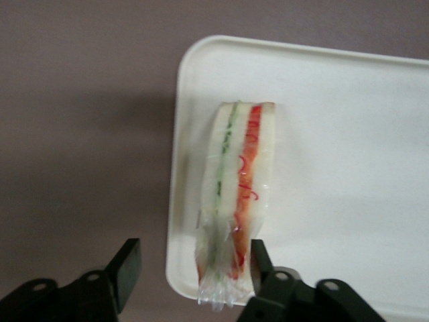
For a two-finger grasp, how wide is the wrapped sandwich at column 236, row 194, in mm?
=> Close to 44 mm.
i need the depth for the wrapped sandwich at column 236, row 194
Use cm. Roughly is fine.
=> Somewhere near 17 cm.
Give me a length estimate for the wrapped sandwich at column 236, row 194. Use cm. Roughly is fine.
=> I'd guess 15 cm.
